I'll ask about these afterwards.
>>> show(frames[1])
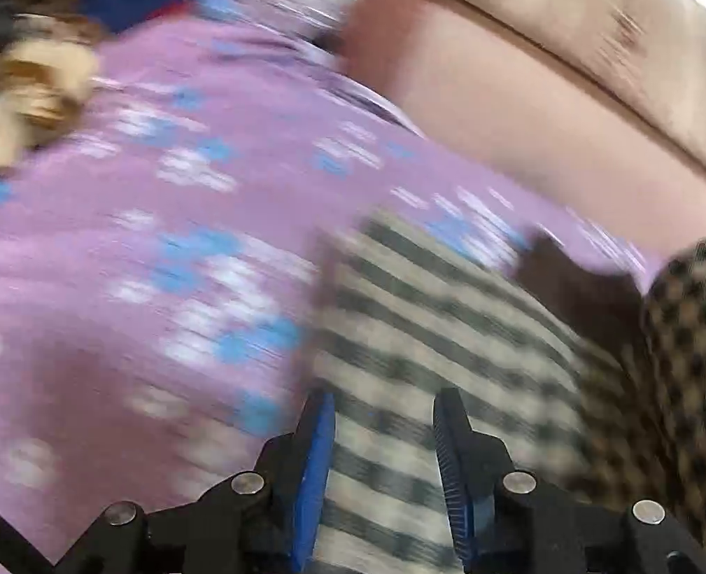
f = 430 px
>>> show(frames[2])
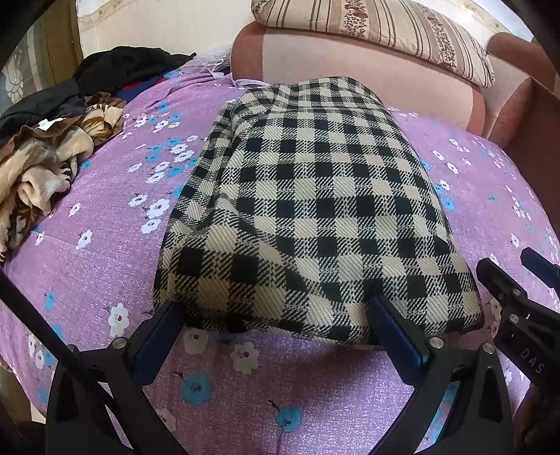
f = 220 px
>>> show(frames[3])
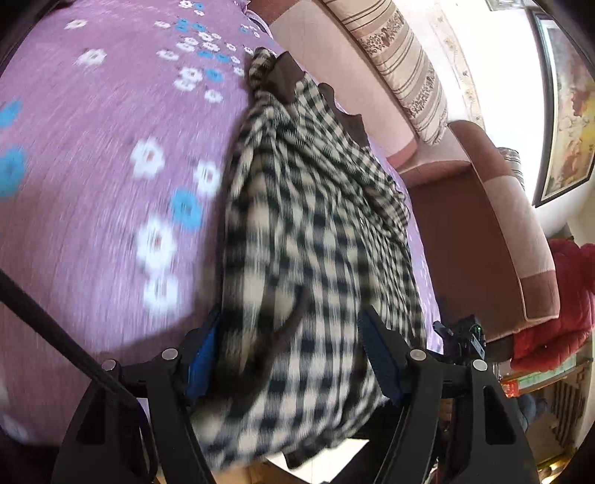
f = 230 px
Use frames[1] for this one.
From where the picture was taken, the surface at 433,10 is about 45.7 cm away.
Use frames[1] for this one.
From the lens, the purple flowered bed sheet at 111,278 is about 24.1 cm away.
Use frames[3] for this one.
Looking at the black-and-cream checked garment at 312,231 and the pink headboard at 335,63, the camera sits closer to the black-and-cream checked garment.
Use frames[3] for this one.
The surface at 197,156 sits 13.6 cm from the camera.
